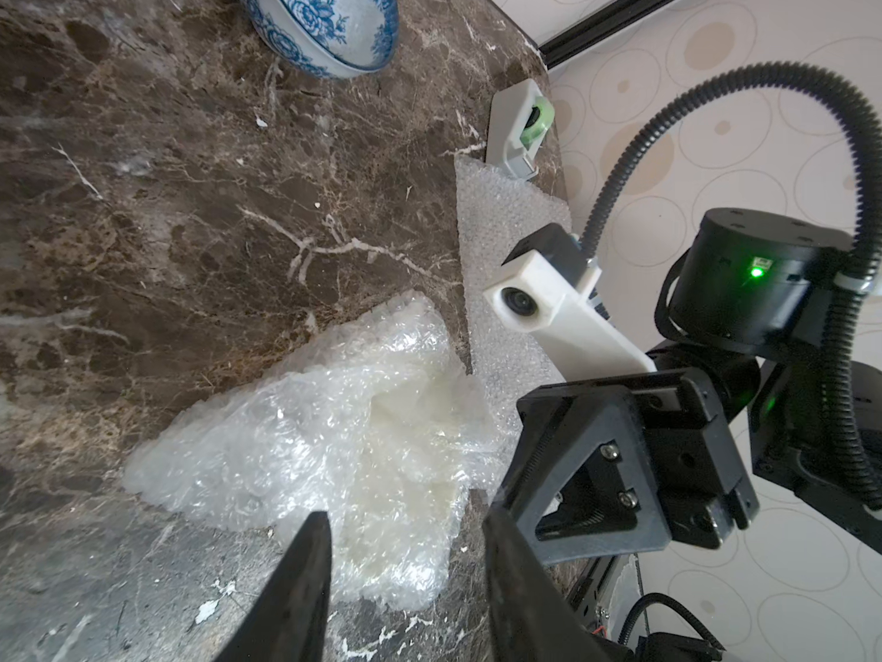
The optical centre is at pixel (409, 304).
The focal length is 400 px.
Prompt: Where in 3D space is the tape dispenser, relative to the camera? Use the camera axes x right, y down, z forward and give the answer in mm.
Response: [132, -188, 452]

